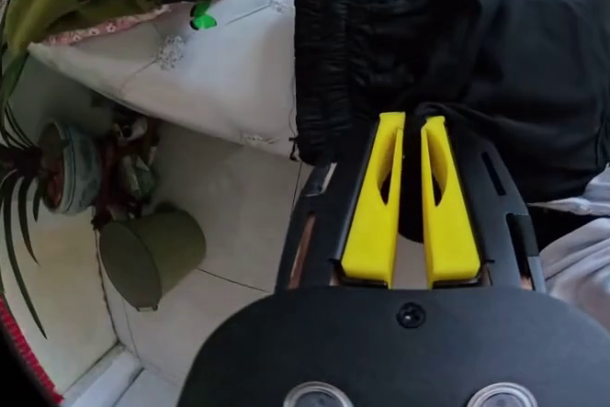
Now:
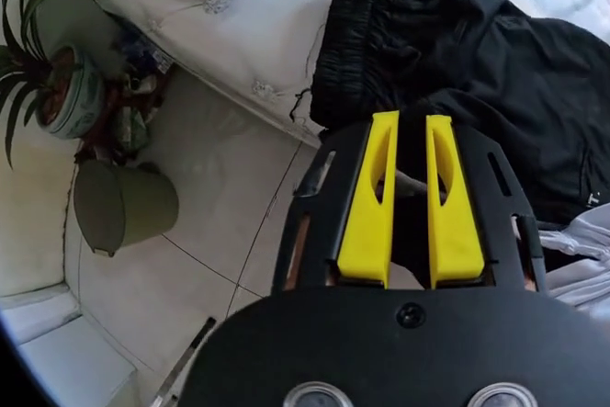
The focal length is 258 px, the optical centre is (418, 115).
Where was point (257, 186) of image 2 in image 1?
[274, 194]
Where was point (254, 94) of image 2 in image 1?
[245, 142]
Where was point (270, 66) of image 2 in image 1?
[252, 113]
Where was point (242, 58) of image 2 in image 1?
[219, 110]
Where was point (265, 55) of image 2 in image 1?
[242, 102]
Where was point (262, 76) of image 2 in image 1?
[246, 127]
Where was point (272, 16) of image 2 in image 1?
[236, 52]
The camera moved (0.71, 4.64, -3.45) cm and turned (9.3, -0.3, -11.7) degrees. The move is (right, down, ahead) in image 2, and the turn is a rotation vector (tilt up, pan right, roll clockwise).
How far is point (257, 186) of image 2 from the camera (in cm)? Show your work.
In image 1: (274, 194)
Lens distortion: too large to triangulate
Depth by eye: about 81.1 cm
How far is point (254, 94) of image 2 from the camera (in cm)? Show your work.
In image 1: (245, 142)
Lens distortion: too large to triangulate
Depth by eye: about 23.2 cm
